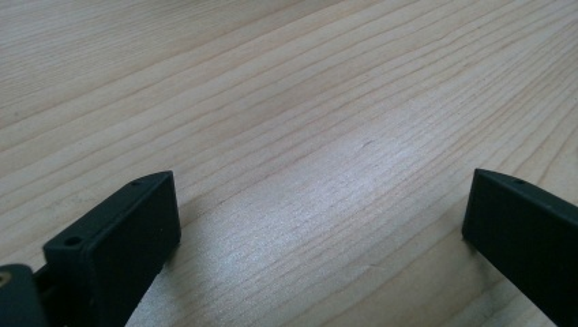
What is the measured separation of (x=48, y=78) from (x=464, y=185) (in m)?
0.165

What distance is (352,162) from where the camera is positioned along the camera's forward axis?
103mm

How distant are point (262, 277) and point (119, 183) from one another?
2.29 inches

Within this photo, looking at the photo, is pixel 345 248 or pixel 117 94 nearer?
pixel 345 248

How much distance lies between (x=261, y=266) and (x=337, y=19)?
112 millimetres

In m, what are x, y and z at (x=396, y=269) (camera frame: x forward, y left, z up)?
(0.087, -0.031, -0.031)

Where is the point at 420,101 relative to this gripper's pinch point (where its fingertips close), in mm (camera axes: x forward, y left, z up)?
(0, -41, 32)

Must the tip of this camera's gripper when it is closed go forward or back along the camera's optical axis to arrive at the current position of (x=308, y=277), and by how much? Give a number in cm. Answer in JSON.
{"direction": "back", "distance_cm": 2.8}

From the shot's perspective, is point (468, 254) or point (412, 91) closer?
point (468, 254)

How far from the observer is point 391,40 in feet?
0.424

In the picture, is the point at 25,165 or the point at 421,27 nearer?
the point at 25,165

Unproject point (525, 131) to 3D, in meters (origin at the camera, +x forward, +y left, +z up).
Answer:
(0.107, -0.086, 0.012)

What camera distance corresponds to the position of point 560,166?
101mm

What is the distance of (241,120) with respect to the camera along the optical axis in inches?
4.36

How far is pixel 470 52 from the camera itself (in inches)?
4.95

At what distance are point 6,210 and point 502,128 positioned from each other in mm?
174

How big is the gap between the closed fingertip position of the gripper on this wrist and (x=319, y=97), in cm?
3.4

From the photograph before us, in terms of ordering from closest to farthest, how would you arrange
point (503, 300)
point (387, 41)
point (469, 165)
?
point (503, 300)
point (469, 165)
point (387, 41)

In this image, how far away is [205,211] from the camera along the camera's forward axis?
0.312 feet

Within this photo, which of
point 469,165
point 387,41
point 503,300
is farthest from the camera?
point 387,41

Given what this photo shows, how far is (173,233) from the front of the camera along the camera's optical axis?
3.16 inches

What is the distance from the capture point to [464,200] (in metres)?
0.096

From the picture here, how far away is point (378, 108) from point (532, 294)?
0.072 metres

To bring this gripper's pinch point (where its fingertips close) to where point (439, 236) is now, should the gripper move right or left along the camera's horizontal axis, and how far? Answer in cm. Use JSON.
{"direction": "right", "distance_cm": 3.7}

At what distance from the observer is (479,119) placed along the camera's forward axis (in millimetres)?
110

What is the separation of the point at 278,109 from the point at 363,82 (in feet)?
0.119

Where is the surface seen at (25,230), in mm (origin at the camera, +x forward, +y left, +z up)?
(93, 84, -21)
